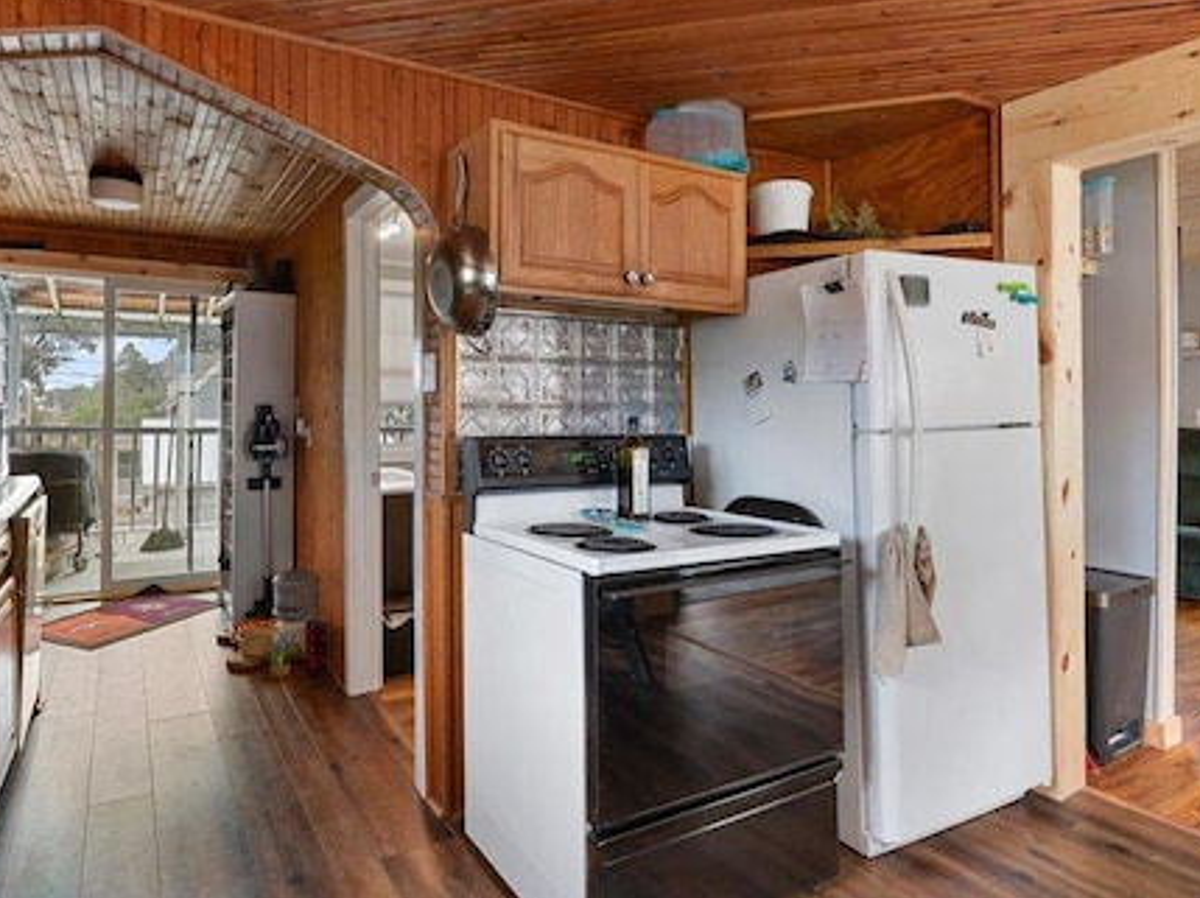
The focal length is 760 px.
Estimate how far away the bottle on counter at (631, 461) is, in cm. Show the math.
Endpoints: (634, 415), (634, 519)
Actual span ≈ 31.5 cm
Span in pixels = 519 − 415 = 104 px
Depth = focal length × actual span ÷ span in pixels = 760 × 31.5 ÷ 104 = 230.2 cm
